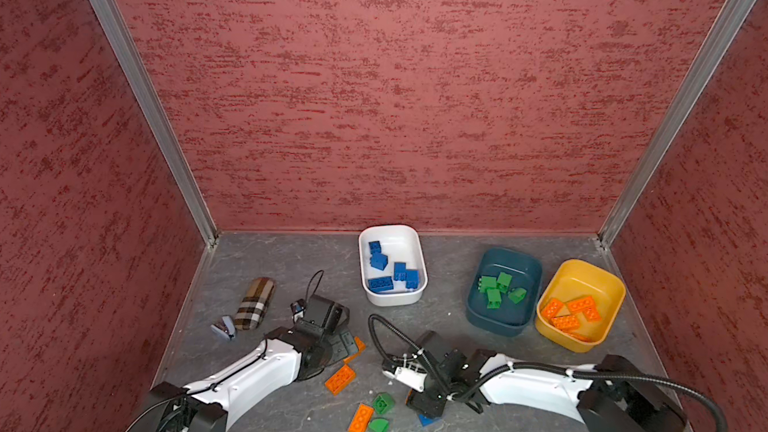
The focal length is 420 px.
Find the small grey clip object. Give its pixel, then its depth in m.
(225, 329), 1.009 m
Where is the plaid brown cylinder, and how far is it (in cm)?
(263, 289), 106.8 cm
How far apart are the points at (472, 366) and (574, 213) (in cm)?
75.8
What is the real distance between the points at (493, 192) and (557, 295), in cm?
32.7
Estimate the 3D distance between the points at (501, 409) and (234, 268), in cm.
79.1
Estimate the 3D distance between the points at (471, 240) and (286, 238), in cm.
54.8
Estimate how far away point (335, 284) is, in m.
1.128
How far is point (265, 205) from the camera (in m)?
1.197
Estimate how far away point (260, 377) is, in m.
0.552
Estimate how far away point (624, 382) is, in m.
0.523
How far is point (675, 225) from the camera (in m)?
0.984
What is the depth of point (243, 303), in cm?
105.6
